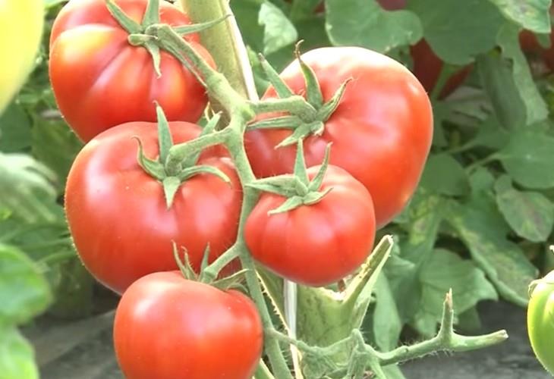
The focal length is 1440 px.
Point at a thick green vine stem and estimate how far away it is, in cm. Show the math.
Location: (396, 354)
Edges: (269, 333), (505, 333)
Size in pixels = 505 − 269 = 236 px
Real size ≈ 9.2 cm
Distance = focal length × real size ÷ size in pixels = 1440 × 9.2 ÷ 236 = 56.1 cm
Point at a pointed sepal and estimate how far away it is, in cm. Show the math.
Location: (310, 81)
Edges: (297, 43), (319, 108)
Size in pixels = √((319 − 297)² + (108 − 43)²) = 69 px
Real size ≈ 2.9 cm
Distance = focal length × real size ÷ size in pixels = 1440 × 2.9 ÷ 69 = 60.5 cm
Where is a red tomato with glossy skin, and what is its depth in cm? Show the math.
Location: (358, 126)
Edges: (264, 95), (429, 147)
Size in pixels = √((429 − 264)² + (147 − 95)²) = 173 px
Real size ≈ 7.6 cm
Distance = focal length × real size ÷ size in pixels = 1440 × 7.6 ÷ 173 = 63.3 cm
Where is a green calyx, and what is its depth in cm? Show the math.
Location: (184, 165)
Edges: (137, 138), (229, 183)
Size in pixels = √((229 − 137)² + (183 − 138)²) = 102 px
Real size ≈ 4.2 cm
Distance = focal length × real size ÷ size in pixels = 1440 × 4.2 ÷ 102 = 59.3 cm
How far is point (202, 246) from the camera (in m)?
0.592
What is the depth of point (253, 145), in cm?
61.8
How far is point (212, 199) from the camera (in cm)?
59.1
